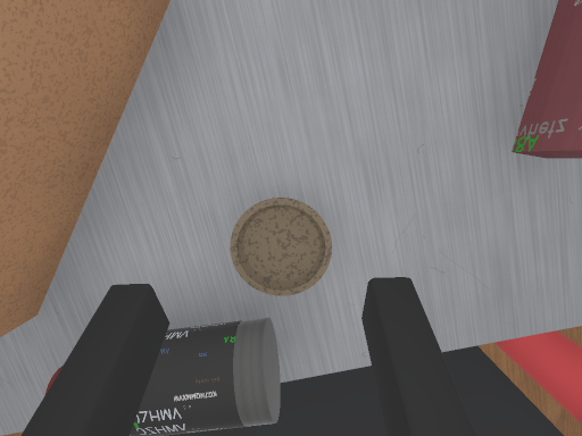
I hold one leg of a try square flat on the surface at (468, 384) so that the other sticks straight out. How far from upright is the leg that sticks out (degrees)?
around 90 degrees
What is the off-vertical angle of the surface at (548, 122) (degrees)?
around 0 degrees
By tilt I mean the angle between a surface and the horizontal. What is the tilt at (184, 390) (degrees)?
around 24 degrees
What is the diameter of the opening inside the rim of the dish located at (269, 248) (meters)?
around 0.05 metres
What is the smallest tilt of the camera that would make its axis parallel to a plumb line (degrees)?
around 11 degrees
